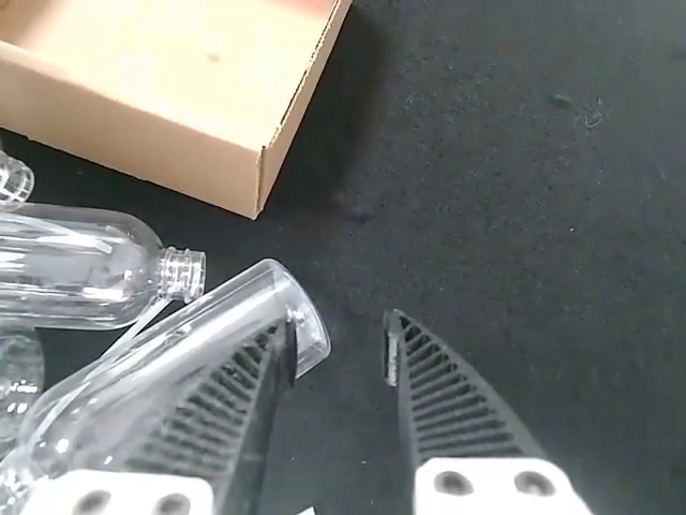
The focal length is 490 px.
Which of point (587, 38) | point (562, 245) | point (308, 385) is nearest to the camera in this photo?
point (308, 385)

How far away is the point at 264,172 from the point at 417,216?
79 mm

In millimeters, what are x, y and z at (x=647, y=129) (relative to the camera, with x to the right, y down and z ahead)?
(168, -66, 264)

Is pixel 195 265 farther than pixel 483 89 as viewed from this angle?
No

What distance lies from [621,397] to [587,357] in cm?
2.0

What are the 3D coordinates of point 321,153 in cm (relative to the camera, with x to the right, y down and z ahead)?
(-0.7, -4.5, 22.4)

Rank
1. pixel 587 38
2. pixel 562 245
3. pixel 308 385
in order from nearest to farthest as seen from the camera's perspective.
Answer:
1. pixel 308 385
2. pixel 562 245
3. pixel 587 38

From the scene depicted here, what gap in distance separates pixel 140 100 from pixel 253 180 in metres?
0.044

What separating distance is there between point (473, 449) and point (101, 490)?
61mm

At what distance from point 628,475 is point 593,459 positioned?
0.052ft

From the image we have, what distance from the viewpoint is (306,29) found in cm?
24.5

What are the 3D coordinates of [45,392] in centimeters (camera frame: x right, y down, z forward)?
(-9.8, 4.7, 16.4)

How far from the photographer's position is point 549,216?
23.2 centimetres

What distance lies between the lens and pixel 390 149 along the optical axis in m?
0.231

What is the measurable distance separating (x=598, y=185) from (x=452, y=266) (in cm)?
9.4

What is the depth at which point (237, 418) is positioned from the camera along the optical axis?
0.093m

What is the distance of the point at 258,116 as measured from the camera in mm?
222

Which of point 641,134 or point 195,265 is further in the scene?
point 641,134

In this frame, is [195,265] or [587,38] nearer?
[195,265]

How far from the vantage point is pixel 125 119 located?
6.54 inches

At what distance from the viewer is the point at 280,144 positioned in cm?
18.3

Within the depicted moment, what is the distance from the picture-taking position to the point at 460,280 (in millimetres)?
212

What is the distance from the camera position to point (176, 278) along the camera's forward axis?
182mm
